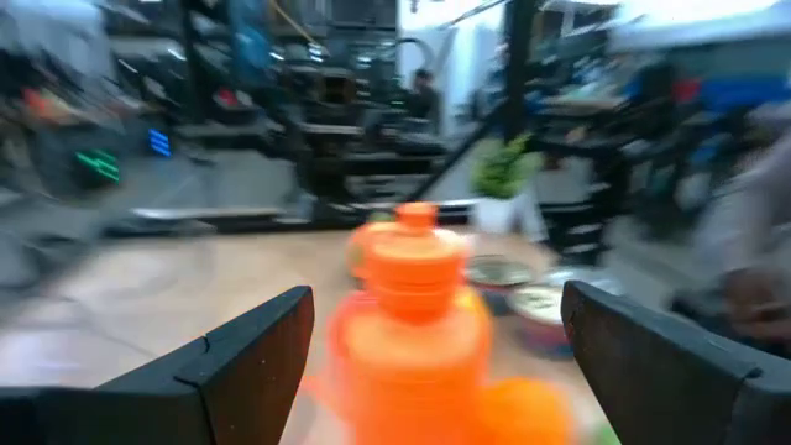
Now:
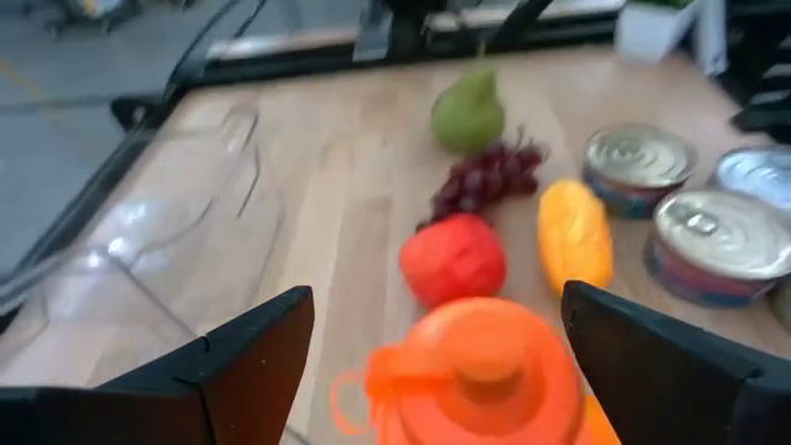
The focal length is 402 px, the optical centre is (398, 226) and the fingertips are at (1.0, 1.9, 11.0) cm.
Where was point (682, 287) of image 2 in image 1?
[542, 344]
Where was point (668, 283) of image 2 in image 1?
[532, 345]
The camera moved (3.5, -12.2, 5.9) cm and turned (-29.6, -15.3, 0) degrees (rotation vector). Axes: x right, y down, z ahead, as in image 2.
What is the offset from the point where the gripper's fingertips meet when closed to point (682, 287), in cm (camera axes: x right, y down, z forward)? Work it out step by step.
Match in image 1: (542, 344)
Lens distortion: small
With the camera's turn undone = (542, 344) rotated by (29.6, 15.3, 0) degrees = (677, 132)
Shift in y = 132 − 287 = -155 px
Pixels from centre = 132 − 226 = -94 px
Depth = (focal length × move down − pixels from centre × move ahead) / shift = (402 × (-12.2) − (-94) × 5.9) / (-155) = (-4904.4 − (-554.6)) / (-155) = -4349.8 / (-155) = 28.1 cm
Right of the camera ≈ 20.2 cm
Down from the camera ≈ 4.3 cm
Offset = (right, down, depth) − fingertips = (20.2, 4.3, 28.1) − (1.0, 1.9, 11.0) = (19.2, 2.4, 17.1) cm
Would the fingertips close on that exact spot? no
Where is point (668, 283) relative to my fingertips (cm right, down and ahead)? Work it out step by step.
Match in image 1: (532, 345)
Lens distortion: small
With the camera's turn undone = (532, 345) rotated by (29.6, 15.3, 0) degrees = (664, 133)
Shift in y = 133 − 283 = -150 px
Pixels from centre = 133 − 226 = -93 px
Depth = (focal length × move down − pixels from centre × move ahead) / shift = (402 × (-12.2) − (-93) × 5.9) / (-150) = (-4904.4 − (-548.7)) / (-150) = -4355.7 / (-150) = 29.0 cm
Right of the camera ≈ 19.7 cm
Down from the camera ≈ 4.2 cm
Offset = (right, down, depth) − fingertips = (19.7, 4.2, 29.0) − (1.0, 1.9, 11.0) = (18.7, 2.3, 18.0) cm
Would the fingertips close on that exact spot? no
